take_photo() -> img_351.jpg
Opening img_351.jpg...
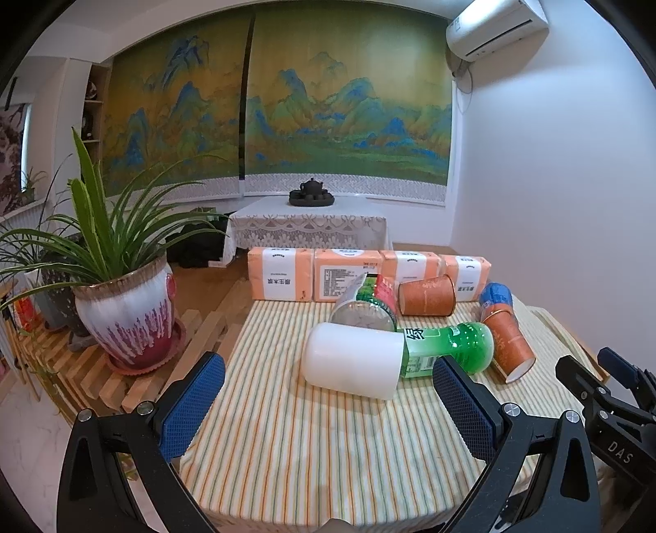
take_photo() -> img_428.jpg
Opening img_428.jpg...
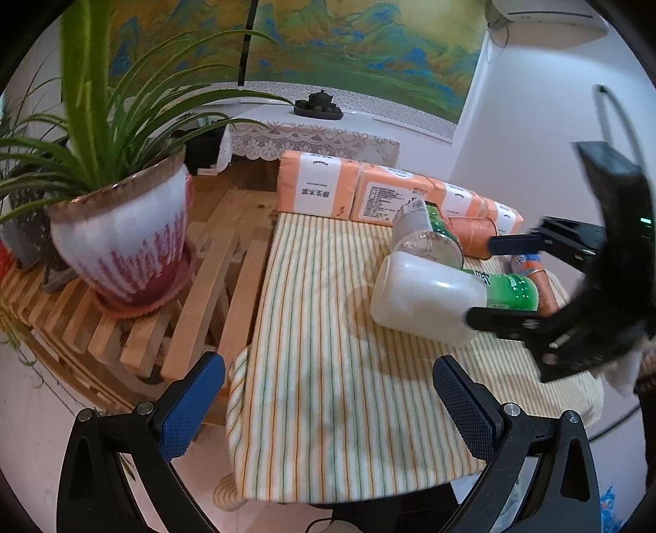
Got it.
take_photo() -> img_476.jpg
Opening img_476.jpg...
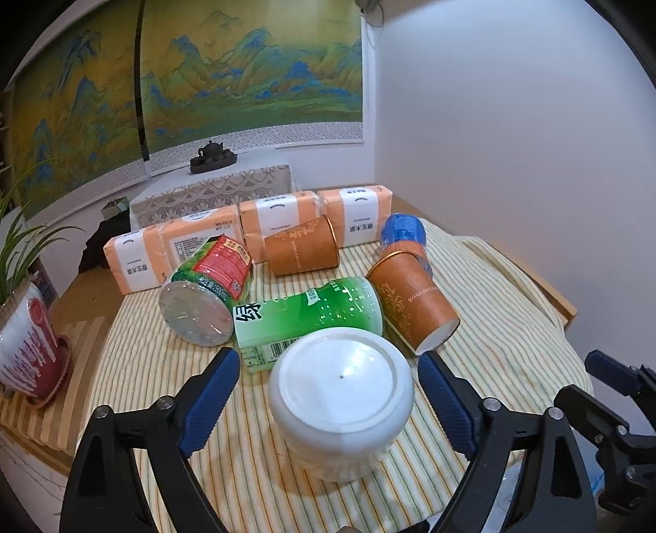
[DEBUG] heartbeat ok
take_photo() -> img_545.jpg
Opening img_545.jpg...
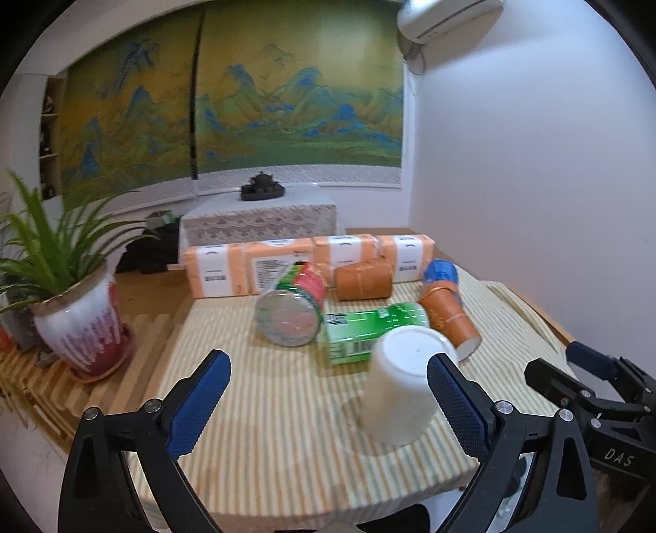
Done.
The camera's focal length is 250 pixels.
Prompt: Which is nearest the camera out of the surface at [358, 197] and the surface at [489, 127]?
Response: the surface at [489, 127]

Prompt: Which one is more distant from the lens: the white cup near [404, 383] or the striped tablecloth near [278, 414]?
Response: the striped tablecloth

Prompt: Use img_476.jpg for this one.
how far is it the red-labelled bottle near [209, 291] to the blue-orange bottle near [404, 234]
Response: roughly 22.4 cm

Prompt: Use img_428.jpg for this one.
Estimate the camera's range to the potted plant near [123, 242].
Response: roughly 14.3 cm

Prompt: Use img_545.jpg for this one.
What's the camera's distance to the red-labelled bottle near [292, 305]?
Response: roughly 28.6 cm

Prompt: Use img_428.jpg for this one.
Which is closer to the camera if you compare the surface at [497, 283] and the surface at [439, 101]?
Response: the surface at [497, 283]

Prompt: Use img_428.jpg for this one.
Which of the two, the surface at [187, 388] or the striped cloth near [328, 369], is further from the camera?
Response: the striped cloth near [328, 369]

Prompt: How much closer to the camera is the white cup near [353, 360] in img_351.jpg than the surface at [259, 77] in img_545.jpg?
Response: 101.6 cm

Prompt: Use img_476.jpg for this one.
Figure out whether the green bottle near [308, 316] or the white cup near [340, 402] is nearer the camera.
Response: the white cup

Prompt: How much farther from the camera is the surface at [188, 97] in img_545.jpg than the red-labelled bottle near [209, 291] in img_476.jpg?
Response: 100.0 cm

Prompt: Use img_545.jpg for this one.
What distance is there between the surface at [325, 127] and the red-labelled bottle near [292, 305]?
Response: roughly 161.9 cm

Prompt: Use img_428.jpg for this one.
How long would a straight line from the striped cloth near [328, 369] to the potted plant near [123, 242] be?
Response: roughly 19.7 cm

